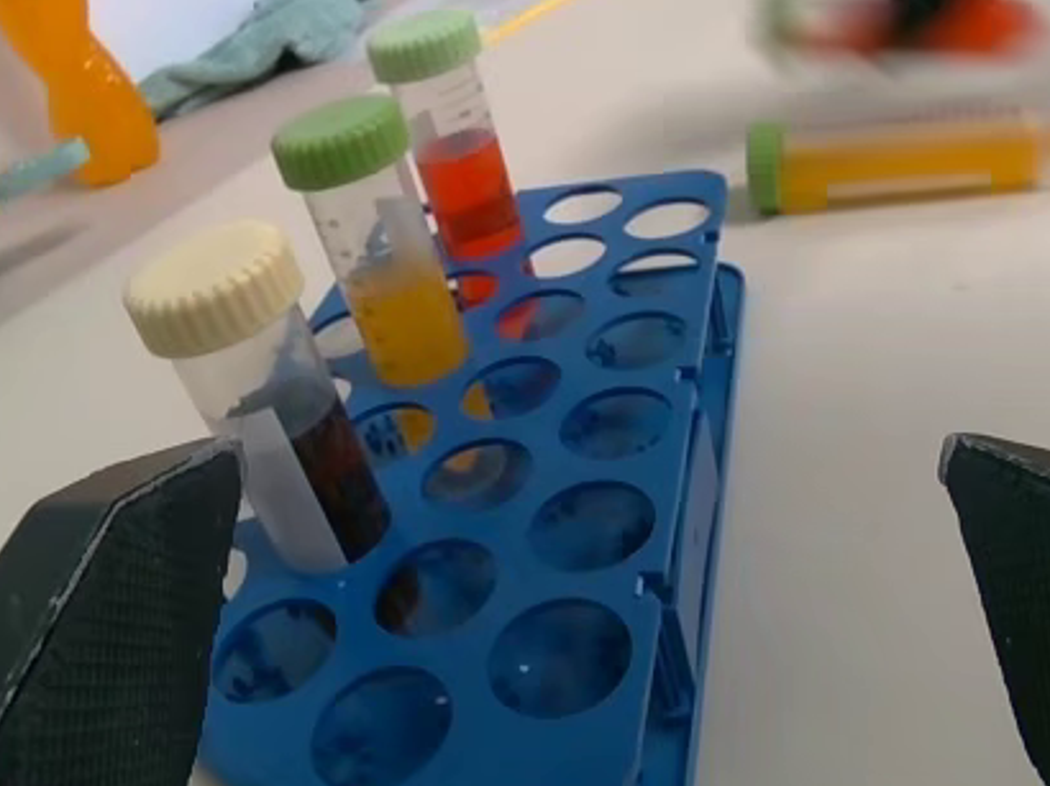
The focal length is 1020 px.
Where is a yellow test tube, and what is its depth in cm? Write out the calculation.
Position in the image: (815, 167)
Endpoints: (906, 118), (911, 195)
Apparent size = sqrt((911 - 906)^2 + (195 - 118)^2) = 77 px
Physical size: about 2.9 cm
Distance from the camera = focal length * physical size / apparent size = 1020 * 2.9 / 77 = 38.4 cm
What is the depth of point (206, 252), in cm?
20.4
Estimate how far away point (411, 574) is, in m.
0.220
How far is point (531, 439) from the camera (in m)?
0.241
